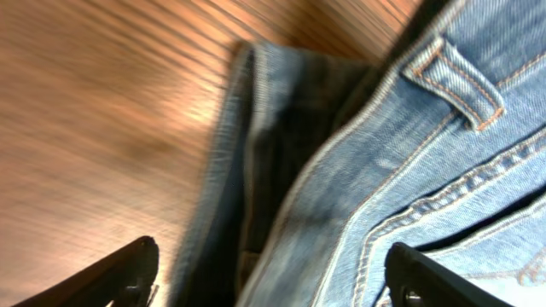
<question>Where do I need to move, side to side and up and down, to be pointing at the denim at (370,157)?
A) left by 4 cm / down by 3 cm B) left by 4 cm / up by 3 cm C) right by 4 cm / down by 3 cm D) right by 4 cm / up by 3 cm</question>
<answer>D)</answer>
<question>Along the direction of approach, how far does the denim at (370,157) lie ahead of the tips?
A) 2 cm B) 1 cm</question>
<answer>A)</answer>
